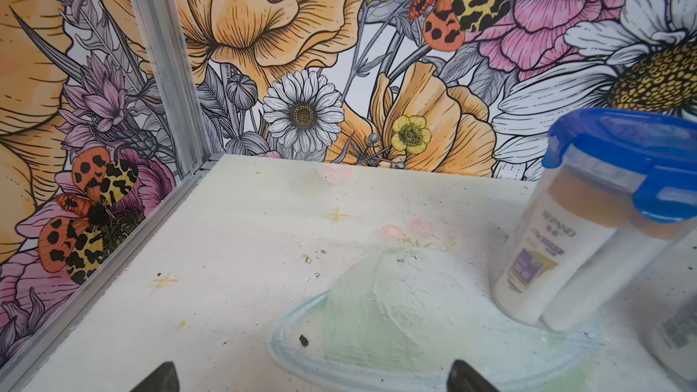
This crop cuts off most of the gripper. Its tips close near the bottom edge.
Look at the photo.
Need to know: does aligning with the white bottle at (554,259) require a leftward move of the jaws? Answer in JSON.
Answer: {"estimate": false}
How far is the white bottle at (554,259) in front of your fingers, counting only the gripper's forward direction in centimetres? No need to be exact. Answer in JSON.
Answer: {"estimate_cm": 9}
